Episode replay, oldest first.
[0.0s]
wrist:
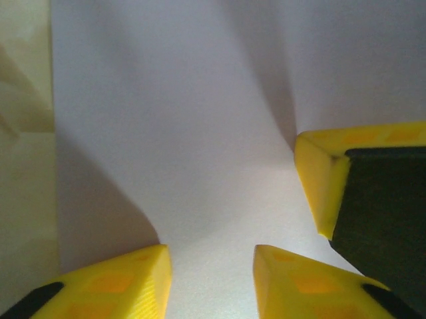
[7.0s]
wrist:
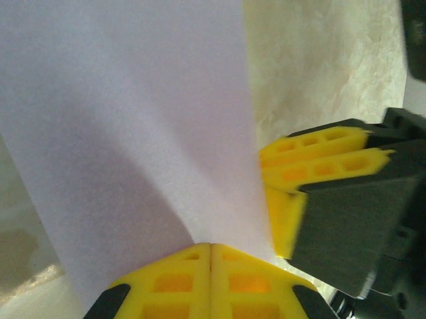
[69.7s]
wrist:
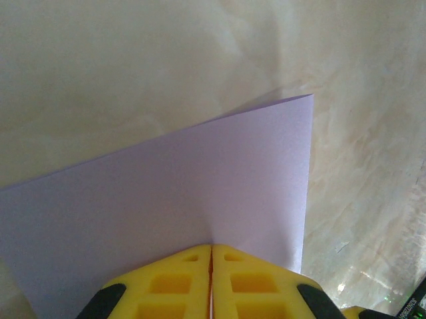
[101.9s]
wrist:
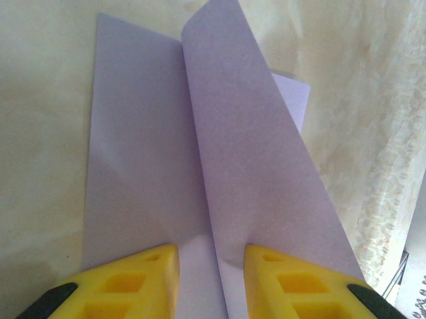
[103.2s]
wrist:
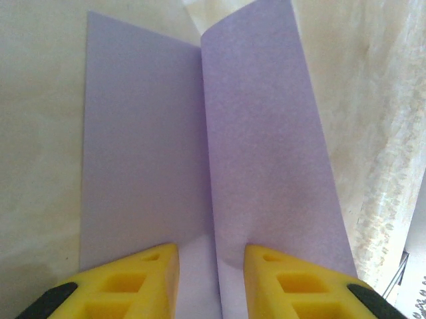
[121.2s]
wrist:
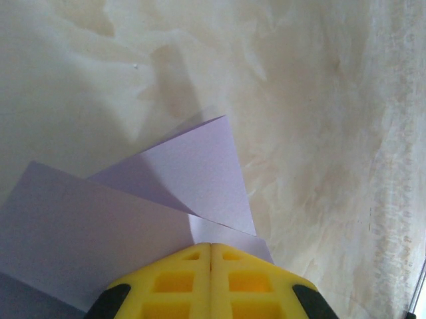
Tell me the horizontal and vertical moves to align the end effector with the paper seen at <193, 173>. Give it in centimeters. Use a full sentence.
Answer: Lining the jaws up with the paper seen at <193, 173> requires a translation of 0.6 centimeters left and 2.9 centimeters up.
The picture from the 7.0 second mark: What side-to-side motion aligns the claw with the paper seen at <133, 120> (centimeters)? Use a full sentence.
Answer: I need to move sideways to line up with the paper seen at <133, 120>, and the move is 3.1 centimeters left.
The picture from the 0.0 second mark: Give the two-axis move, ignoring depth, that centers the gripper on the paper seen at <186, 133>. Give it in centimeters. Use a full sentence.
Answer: The gripper is lined up with the paper seen at <186, 133> once it moves 0.8 centimeters left and 4.2 centimeters up.
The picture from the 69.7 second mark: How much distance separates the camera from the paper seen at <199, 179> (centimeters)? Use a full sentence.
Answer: From where the picture was taken, the paper seen at <199, 179> is about 8.2 centimeters away.
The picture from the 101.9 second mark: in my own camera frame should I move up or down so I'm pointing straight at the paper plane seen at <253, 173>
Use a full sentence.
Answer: In my own camera frame, to point at the paper plane seen at <253, 173> I have to go up.
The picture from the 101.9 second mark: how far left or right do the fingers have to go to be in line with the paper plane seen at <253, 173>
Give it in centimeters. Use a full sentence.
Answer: The left/right displacement of the paper plane seen at <253, 173> relative to the tool tip is 1.2 centimeters right.
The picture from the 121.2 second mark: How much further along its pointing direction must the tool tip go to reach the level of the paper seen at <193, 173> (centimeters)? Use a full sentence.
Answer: The forward offset of the paper seen at <193, 173> from the gripper's fingertips along the tool axis is 0.9 centimeters.
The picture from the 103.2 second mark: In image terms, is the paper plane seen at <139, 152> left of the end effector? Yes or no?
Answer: Yes
